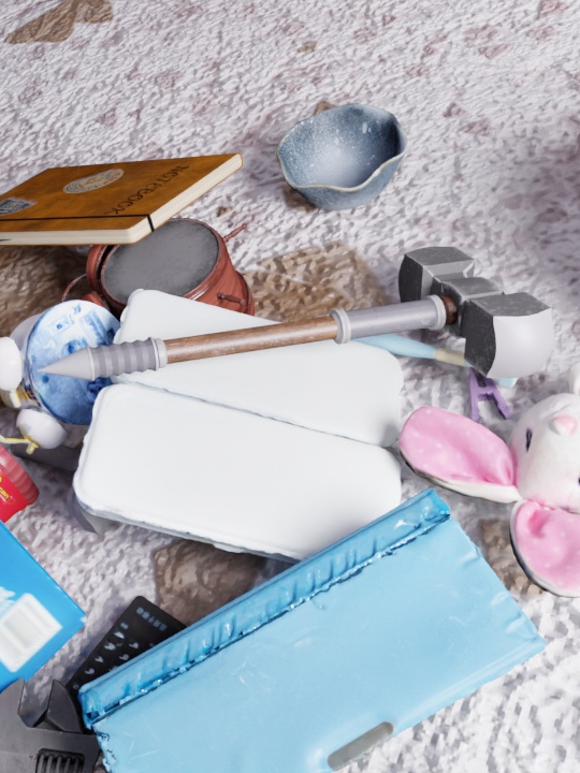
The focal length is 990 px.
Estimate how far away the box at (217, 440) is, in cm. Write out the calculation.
Edge pixels: (94, 403), (401, 482)
True size: about 21.0 cm
Size in pixels = sqrt((401 - 94)^2 + (482 - 403)^2) = 317 px
Depth = focal length * true size / size in pixels = 990 * 21.0 / 317 = 65.6 cm
